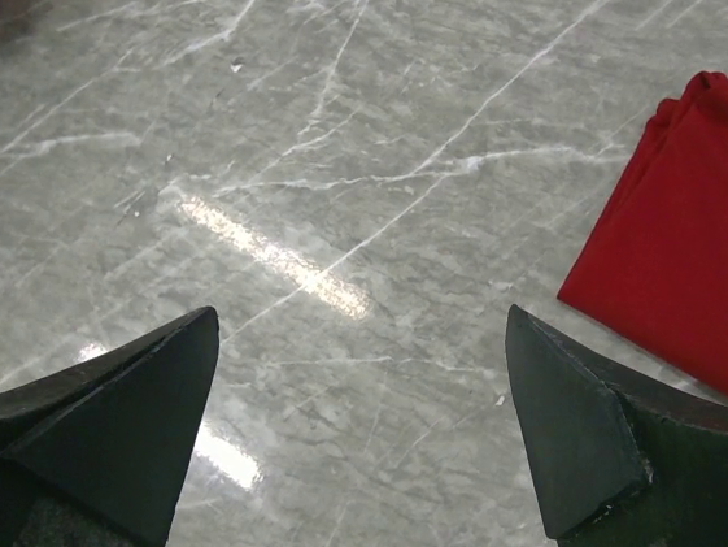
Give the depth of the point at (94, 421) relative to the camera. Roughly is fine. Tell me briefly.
9 centimetres from the camera.
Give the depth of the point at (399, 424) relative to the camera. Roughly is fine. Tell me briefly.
36 centimetres from the camera.
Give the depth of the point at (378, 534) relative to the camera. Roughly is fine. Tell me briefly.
35 centimetres from the camera.
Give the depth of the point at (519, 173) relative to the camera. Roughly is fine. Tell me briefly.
40 centimetres from the camera.
